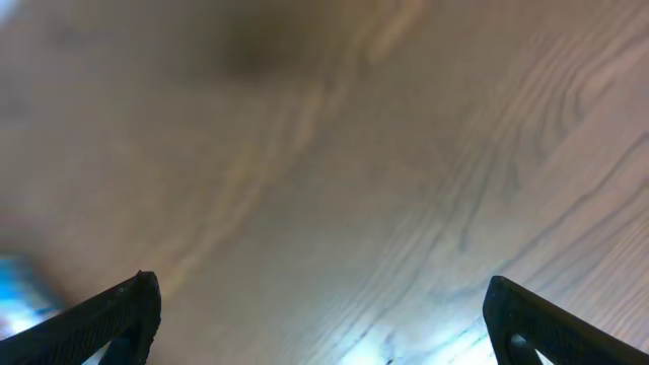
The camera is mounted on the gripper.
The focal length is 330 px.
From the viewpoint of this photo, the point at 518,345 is 3.2 inches away.
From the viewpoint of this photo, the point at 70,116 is 13.5 inches away.
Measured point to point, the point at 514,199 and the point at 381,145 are 5.2 inches apart.
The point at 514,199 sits 12.0 inches from the camera.
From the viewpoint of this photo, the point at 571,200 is 11.9 inches away.
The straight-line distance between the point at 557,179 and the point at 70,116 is 19.3 inches.
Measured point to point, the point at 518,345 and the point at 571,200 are 11.3 inches apart.
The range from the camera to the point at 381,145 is 12.5 inches.
